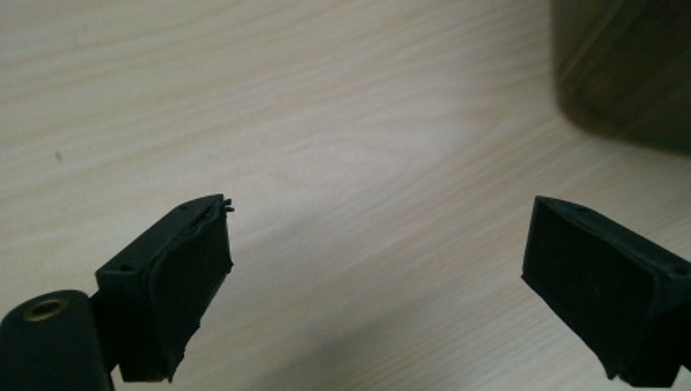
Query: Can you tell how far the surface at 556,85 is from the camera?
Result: 0.194 m
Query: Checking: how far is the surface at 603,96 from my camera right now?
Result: 0.171 m
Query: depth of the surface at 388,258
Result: 0.151 m
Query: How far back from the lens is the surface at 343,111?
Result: 0.182 m
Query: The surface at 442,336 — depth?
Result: 0.139 m
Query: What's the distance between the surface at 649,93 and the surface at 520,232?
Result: 0.082 m
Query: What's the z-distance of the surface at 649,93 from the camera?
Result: 0.153 m
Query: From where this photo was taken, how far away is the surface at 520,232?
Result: 0.158 m
